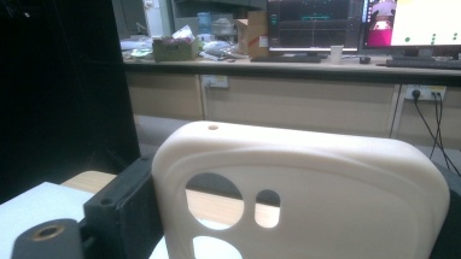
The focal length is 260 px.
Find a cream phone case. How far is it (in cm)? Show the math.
Location: (302, 211)
Edges: (159, 205), (448, 205)
Size in the image = 448 - 159 = 289 px
Actual size ~ 8.0 cm
Distance from the camera = focal length * actual size / size in the image = 260 * 8.0 / 289 = 7.2 cm
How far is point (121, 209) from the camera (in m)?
0.063
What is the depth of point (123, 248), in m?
0.066
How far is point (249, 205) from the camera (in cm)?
7.4
